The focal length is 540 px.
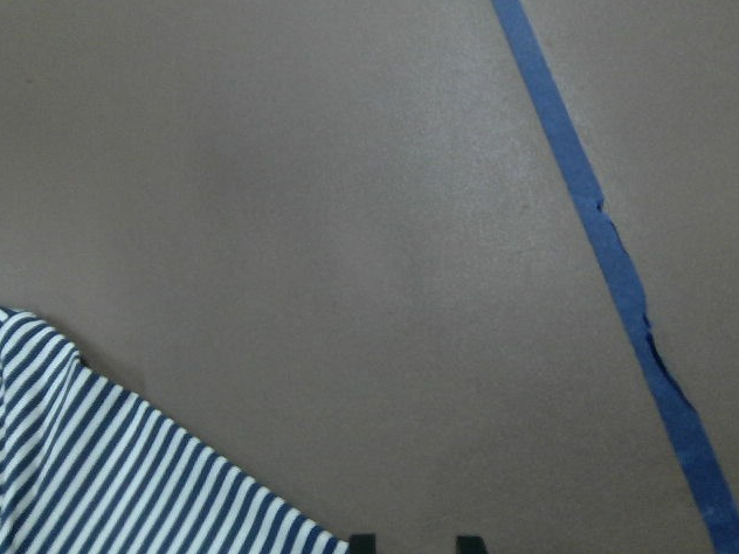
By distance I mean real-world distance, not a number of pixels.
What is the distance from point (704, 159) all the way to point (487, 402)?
11.0 cm

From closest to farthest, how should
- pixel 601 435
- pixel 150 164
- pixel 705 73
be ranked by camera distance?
pixel 601 435, pixel 705 73, pixel 150 164

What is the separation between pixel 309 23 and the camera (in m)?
0.23

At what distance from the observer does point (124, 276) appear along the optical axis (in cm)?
21.8

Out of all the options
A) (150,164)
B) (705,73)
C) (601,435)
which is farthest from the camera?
(150,164)

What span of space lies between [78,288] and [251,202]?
80 mm

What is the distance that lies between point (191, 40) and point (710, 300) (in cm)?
23.2

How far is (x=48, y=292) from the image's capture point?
0.22 m

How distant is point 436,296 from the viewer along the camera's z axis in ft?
0.62

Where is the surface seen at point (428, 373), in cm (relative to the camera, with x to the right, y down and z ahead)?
(2.0, 3.2, 18.1)

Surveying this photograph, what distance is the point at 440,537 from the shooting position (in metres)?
0.17

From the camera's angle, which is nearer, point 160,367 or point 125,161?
point 160,367

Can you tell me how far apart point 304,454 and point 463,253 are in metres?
0.09

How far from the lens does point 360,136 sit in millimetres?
212

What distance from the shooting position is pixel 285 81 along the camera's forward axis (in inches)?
8.92

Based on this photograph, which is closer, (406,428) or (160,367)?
(406,428)

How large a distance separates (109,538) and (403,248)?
0.475 feet

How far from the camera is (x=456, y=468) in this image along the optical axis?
0.17 metres

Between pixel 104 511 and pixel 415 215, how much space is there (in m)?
0.15

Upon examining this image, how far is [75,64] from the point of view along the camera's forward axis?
0.838ft

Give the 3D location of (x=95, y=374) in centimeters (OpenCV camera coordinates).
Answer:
(-10.2, 3.6, 20.1)

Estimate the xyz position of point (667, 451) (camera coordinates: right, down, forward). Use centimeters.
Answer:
(8.8, 5.2, 16.0)

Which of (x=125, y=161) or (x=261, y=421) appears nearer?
(x=261, y=421)
